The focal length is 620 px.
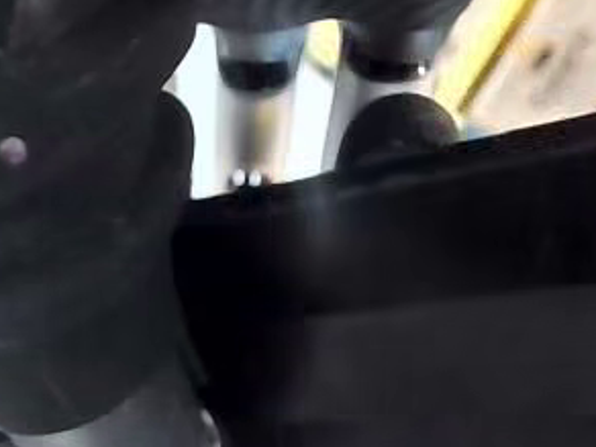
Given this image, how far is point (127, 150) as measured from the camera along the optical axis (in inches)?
2.43

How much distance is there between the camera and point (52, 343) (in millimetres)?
64

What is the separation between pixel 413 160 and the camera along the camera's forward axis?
10.6cm

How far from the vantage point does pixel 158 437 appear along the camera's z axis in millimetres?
92

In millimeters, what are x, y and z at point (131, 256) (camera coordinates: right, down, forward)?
(-16, 3, 60)

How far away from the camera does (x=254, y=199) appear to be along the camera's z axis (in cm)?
10.8

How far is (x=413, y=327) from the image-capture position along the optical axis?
12.6cm

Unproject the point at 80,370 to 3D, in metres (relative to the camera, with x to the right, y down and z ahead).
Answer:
(-0.025, 0.017, 0.068)

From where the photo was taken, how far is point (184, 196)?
0.218 feet

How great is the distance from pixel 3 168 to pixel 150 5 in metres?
0.021

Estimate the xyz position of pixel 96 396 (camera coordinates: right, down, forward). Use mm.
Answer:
(-24, 21, 71)

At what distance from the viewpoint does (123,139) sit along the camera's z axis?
60mm

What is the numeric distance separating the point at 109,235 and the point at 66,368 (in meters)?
0.019

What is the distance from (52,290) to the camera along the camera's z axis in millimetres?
59
